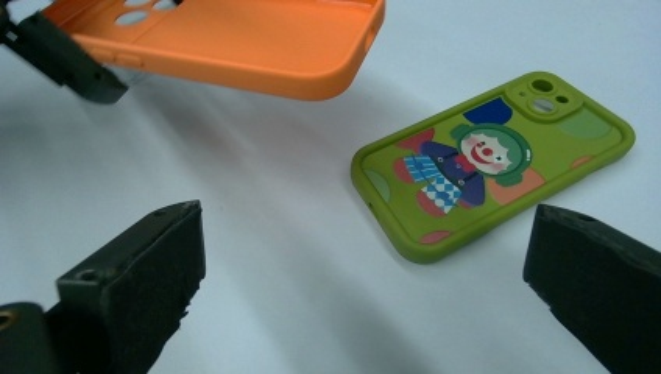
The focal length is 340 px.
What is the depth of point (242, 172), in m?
0.214
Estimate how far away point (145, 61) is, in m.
0.142
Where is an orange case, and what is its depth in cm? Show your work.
Pixel: (276, 47)
Endpoints: (86, 49), (367, 49)
Span in the image = 367 - 86 = 281 px
Physical span ≈ 12.2 cm
Depth = focal length * physical span / span in the image = 340 * 12.2 / 281 = 14.8 cm
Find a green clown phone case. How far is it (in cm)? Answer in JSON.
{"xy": [471, 165], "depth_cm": 18.4}
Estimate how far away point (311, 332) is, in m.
0.156
